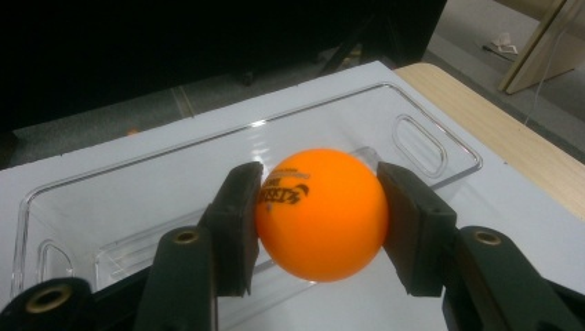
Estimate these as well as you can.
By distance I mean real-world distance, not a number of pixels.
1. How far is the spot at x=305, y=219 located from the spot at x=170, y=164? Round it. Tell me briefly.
Around 0.16 m.
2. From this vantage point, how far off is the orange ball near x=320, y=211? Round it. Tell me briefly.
Estimated at 0.07 m.
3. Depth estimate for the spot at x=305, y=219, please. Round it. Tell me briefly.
Roughly 0.07 m.
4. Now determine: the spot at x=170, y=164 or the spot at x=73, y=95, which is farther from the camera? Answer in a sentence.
I'd go with the spot at x=73, y=95.
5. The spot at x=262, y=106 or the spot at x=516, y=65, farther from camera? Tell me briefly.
Looks like the spot at x=516, y=65.
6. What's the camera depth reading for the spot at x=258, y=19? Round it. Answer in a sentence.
I'd estimate 1.20 m.
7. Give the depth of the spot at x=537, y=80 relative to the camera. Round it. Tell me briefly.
About 1.54 m from the camera.
